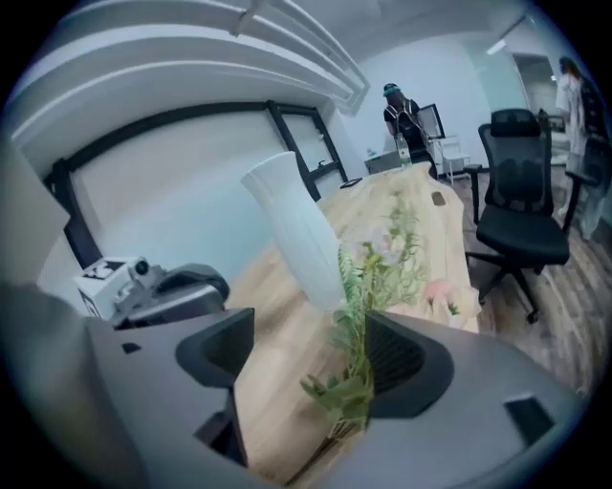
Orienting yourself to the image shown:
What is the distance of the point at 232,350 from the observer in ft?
0.199

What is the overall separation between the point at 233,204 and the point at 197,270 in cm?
98.9

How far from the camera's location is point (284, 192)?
174 millimetres

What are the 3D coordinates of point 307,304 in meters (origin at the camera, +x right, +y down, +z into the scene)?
(0.002, 0.124, 0.270)

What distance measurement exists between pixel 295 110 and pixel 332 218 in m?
1.716

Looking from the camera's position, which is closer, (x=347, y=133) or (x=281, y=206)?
(x=281, y=206)

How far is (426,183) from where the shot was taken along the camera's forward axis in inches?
18.46

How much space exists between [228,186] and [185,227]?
415mm

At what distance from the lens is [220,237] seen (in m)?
0.901

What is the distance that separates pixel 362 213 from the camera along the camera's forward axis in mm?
504

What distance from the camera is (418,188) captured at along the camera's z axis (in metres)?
0.470

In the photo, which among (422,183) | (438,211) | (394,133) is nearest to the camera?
(438,211)

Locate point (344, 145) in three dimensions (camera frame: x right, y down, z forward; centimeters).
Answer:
(56.1, -141.4, 186.3)

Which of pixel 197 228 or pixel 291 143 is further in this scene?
pixel 291 143

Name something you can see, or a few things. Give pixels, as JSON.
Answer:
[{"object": "flowers", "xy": [367, 287]}]

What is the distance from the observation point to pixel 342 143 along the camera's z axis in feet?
6.090

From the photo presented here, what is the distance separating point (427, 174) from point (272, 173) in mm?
789

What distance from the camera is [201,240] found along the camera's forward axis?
0.808m
